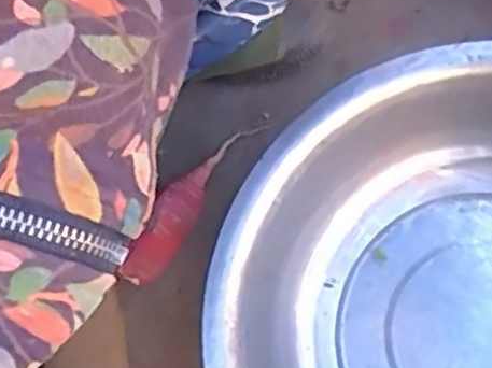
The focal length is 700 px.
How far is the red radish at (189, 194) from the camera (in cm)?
51.8
